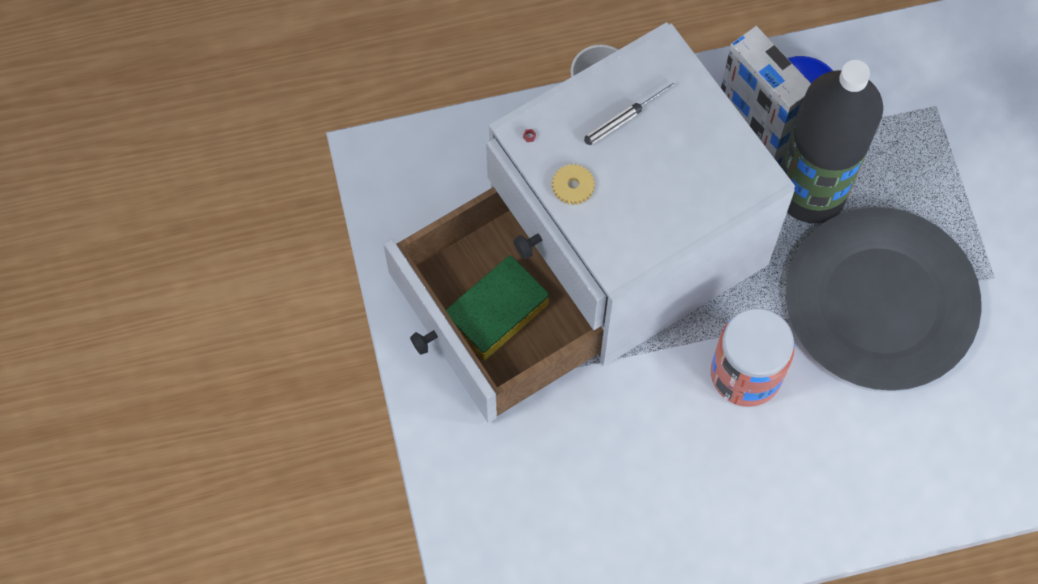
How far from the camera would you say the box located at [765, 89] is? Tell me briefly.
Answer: Roughly 2.08 m.
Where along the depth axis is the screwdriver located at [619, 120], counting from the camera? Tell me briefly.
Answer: Maybe 1.98 m.
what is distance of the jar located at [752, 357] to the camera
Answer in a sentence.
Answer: The depth is 2.01 m.
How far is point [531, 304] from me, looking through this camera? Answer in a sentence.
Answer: It's 2.11 m away.
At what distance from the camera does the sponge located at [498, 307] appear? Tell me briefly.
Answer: 2.11 m.
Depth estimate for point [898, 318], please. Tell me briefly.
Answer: About 2.14 m from the camera.
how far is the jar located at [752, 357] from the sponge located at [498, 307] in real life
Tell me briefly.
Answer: roughly 0.31 m
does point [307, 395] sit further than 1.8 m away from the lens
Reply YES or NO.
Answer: YES
